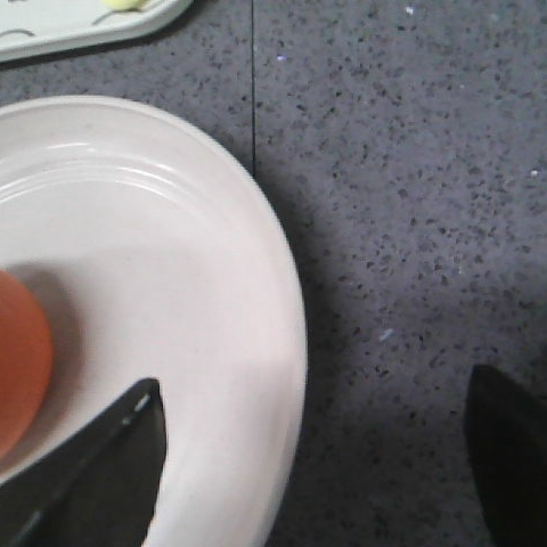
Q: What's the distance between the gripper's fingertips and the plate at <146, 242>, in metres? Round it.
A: 0.11 m
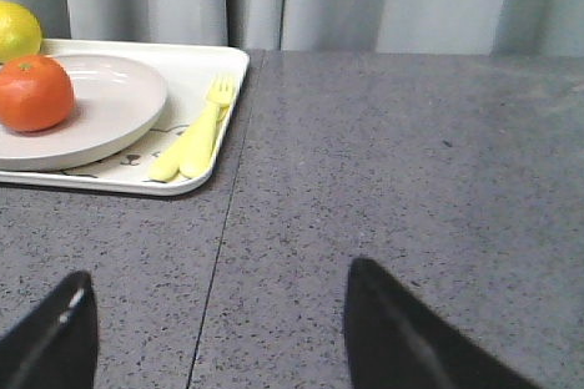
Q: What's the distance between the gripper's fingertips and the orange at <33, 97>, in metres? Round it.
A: 0.42 m
